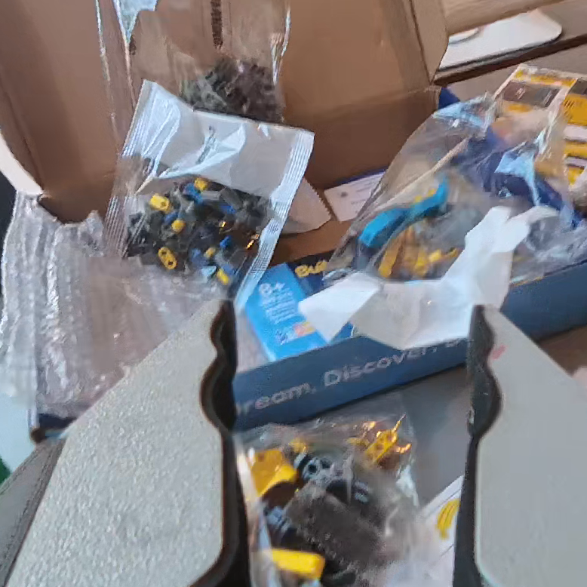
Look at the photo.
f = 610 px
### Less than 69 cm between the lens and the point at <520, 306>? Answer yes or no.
yes

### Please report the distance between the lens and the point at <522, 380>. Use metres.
0.099 m.

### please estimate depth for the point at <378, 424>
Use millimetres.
I'd say 318 mm.

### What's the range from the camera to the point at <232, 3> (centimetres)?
44.6 cm.

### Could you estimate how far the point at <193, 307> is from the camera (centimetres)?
Its depth is about 42.2 cm.

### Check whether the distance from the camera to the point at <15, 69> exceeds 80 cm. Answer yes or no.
no

